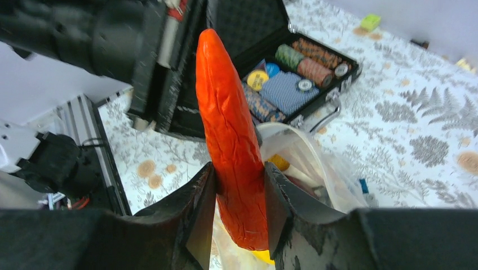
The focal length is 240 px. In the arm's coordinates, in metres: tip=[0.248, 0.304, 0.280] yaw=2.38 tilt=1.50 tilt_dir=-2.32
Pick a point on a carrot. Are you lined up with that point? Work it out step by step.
Carrot: at (228, 129)
Where the gripper would land if it went straight down: (240, 167)
Offset right in the image ≈ 0.002 m
Offset up in the image ≈ 0.001 m
Image right, in the arm's axes = (cos(yaw), sin(yaw)) = (cos(2.38), sin(2.38)) = (-0.724, 0.690)
Image up, in the arm's axes = (-sin(yaw), cos(yaw)) = (-0.690, -0.724)
Move = offset right × image right + offset up × image up = 0.002 × (-0.724, 0.690) + 0.001 × (-0.690, -0.724) = (-0.002, 0.001) m
New position = tip + move = (0.248, 0.304) + (-0.002, 0.001) = (0.246, 0.305) m
Distance to move = √((-0.002)² + 0.001²) = 0.002 m
Lined up (within 0.02 m)? 0.002 < 0.02, so yes
